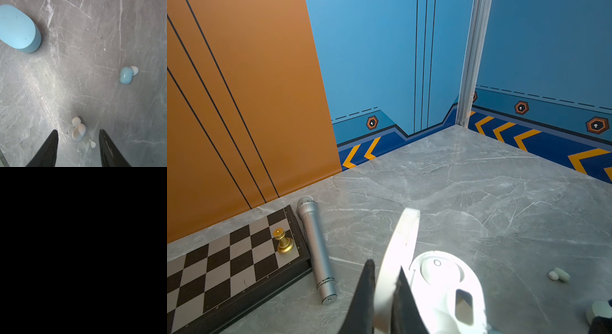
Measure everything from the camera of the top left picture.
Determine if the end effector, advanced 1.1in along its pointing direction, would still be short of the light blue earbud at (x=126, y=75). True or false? true
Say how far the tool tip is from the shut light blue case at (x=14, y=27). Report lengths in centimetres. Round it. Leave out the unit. 13
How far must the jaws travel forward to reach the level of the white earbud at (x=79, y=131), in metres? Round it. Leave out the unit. 0.02
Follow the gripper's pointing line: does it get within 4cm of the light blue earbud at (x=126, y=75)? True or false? false
